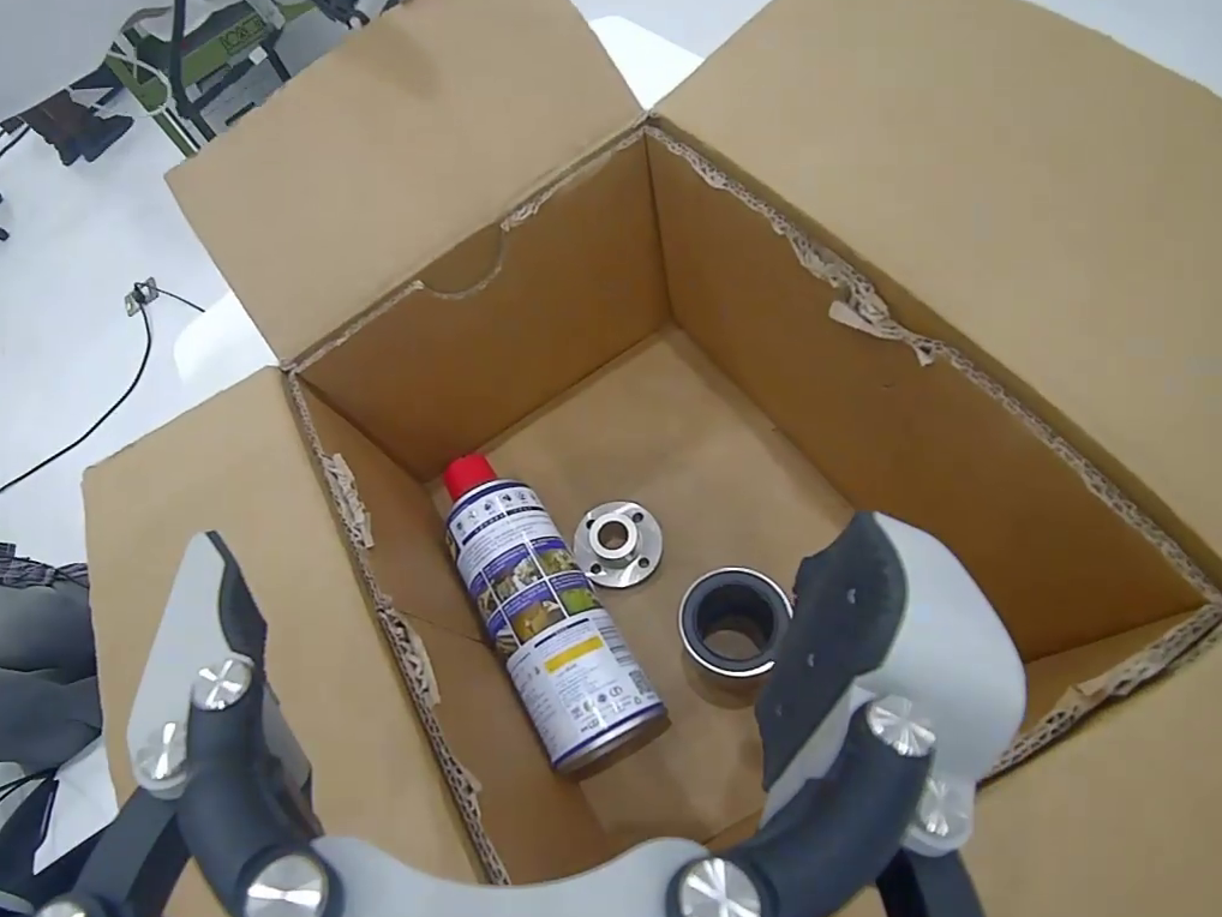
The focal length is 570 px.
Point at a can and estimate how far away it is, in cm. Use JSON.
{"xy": [550, 629], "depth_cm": 29.5}
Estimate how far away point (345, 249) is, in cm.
31.1
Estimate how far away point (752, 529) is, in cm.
34.5
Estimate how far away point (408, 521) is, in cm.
34.1
